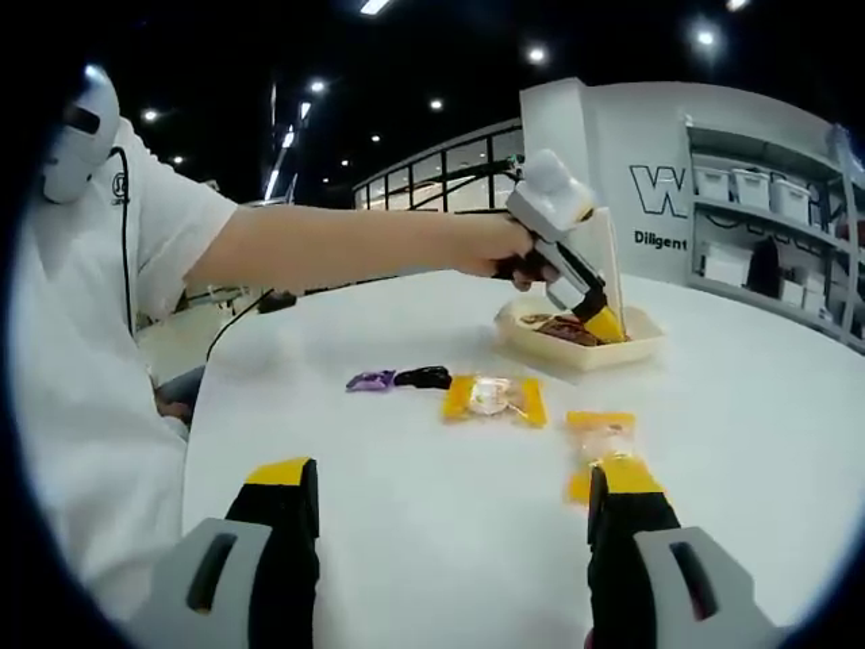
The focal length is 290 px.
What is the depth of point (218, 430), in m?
0.17
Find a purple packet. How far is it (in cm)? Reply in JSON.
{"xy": [371, 381], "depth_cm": 24.3}
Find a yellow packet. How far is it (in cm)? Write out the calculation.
Pixel: (476, 395)
Opposite edges: (447, 396), (542, 402)
Size in the image = sqrt((542 - 447)^2 + (402 - 396)^2) = 95 px
Real size ≈ 7.2 cm
Depth = focal length * real size / size in the image = 290 * 7.2 / 95 = 22.0 cm
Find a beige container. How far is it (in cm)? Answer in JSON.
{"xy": [518, 334], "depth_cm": 29.1}
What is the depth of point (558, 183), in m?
0.21
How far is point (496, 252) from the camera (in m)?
0.27
